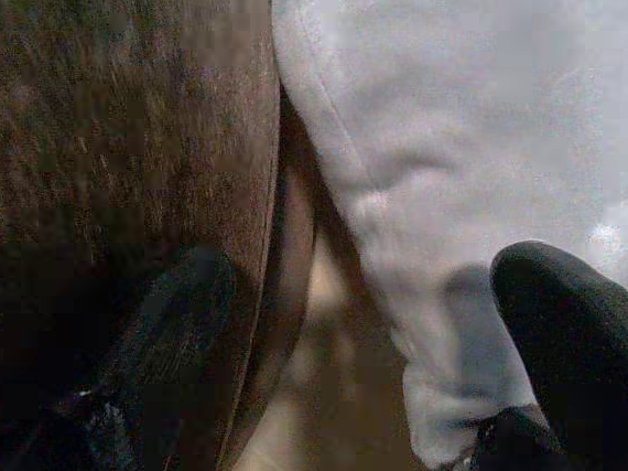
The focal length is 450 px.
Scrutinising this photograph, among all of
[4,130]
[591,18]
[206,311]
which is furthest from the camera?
[591,18]

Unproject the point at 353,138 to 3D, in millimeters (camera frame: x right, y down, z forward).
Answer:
(13, -33, 154)

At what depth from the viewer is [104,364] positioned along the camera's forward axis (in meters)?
0.064

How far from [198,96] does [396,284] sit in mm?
94

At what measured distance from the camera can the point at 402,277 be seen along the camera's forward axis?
0.521ft

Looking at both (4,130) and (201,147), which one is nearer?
(4,130)

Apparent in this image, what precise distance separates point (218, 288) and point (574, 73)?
126mm

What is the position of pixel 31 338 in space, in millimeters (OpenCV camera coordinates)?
(-45, 16, 73)

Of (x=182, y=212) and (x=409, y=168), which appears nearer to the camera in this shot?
(x=182, y=212)

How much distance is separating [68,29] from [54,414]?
0.058 meters

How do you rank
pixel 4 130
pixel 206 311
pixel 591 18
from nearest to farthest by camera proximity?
pixel 4 130
pixel 206 311
pixel 591 18

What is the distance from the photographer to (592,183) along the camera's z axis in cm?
14.0

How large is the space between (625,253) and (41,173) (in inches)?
6.17

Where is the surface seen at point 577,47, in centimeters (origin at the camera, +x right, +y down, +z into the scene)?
(8.2, -5.9, 13.7)

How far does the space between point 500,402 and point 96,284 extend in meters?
0.122

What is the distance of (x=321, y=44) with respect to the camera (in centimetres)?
14.4

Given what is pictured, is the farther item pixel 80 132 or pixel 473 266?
pixel 473 266

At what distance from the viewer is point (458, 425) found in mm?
152

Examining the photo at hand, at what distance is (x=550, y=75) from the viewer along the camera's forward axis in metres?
0.138

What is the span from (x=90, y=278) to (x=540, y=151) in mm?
130

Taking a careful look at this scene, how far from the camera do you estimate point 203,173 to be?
0.372ft

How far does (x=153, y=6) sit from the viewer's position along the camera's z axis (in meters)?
0.087

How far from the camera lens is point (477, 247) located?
14.3 centimetres
